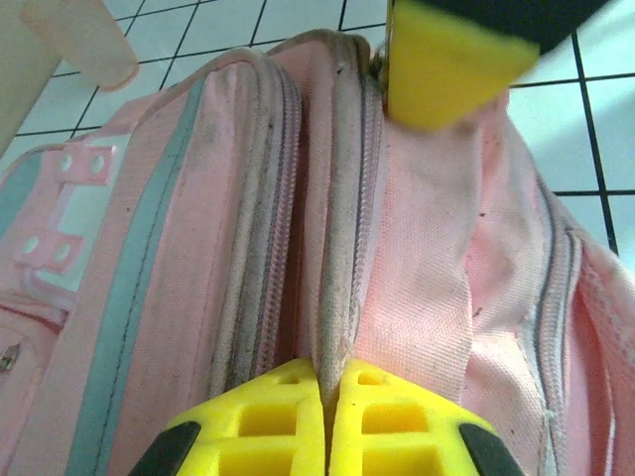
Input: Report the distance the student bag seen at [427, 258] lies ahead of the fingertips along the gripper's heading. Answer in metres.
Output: 0.024 metres
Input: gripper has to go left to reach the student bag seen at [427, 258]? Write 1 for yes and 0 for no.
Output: 0
